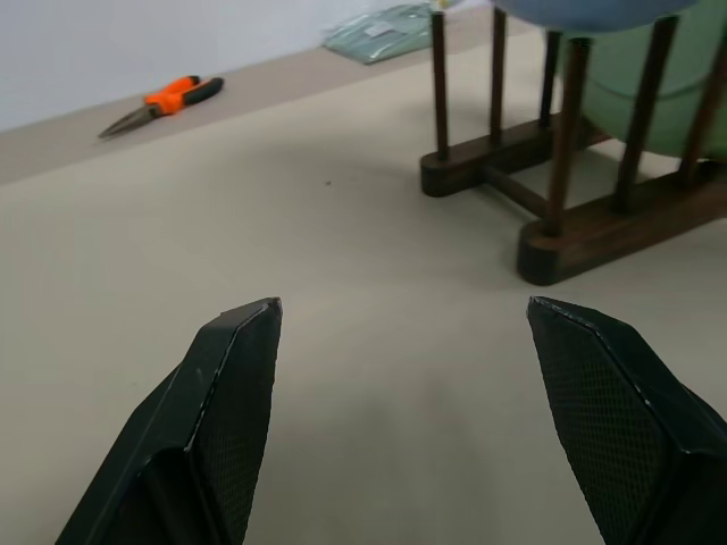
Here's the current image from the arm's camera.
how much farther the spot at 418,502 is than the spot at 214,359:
4 cm.
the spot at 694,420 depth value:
6 cm.
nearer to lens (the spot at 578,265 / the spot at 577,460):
The spot at 577,460.
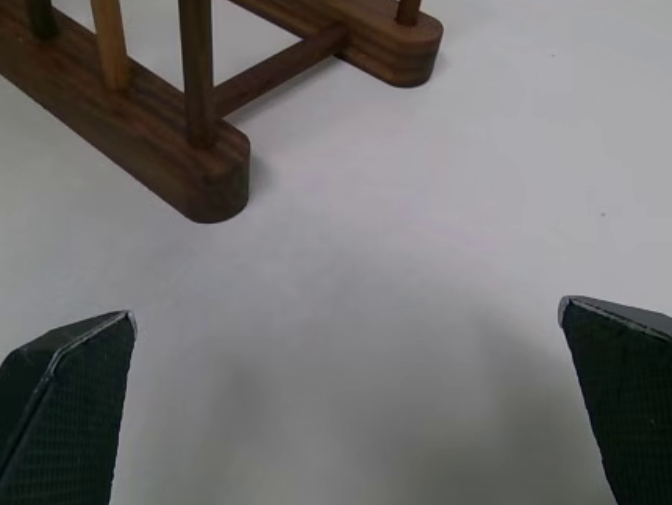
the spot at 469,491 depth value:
13 cm.
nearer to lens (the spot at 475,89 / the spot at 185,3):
The spot at 185,3.
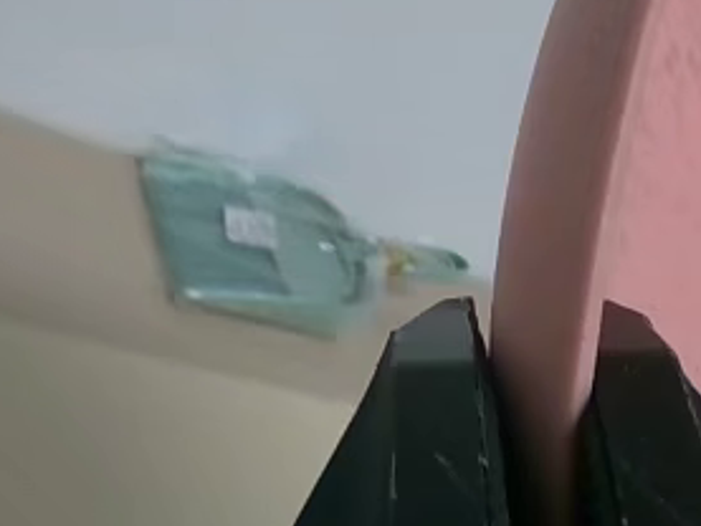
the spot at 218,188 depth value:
59 cm.
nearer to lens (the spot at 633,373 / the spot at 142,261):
The spot at 633,373.
